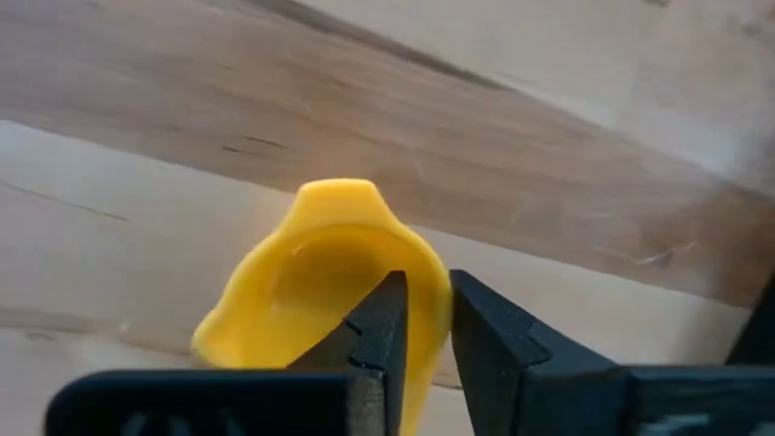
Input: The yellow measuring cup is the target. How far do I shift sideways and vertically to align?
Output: 0.9 in to the left, 0.7 in up
